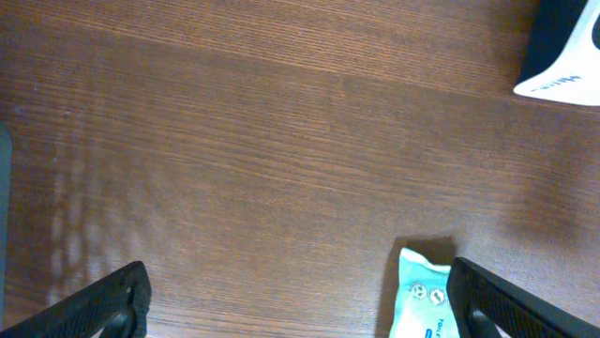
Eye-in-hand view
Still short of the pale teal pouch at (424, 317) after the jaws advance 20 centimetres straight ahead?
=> no
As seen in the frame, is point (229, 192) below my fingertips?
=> no
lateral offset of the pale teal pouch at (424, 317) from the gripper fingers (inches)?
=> right: 4 inches
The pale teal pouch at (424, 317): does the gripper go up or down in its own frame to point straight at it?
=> down
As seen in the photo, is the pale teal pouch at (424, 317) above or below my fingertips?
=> below
